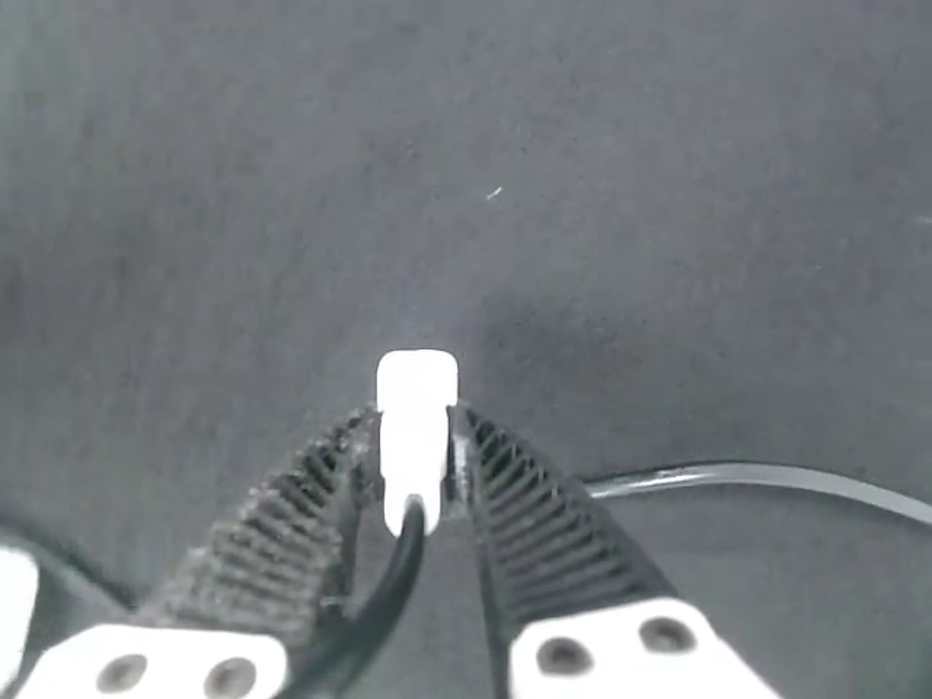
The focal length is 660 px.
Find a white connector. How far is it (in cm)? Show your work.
Position in the image: (415, 379)
Opposite edges: (416, 351), (423, 506)
Apparent size = sqrt((423 - 416)^2 + (506 - 351)^2) = 155 px
Physical size ≈ 3.0 cm
Depth = focal length * physical size / apparent size = 660 * 3.0 / 155 = 12.8 cm
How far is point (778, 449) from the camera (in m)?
0.168
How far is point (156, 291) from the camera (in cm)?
15.0
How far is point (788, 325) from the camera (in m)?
0.163
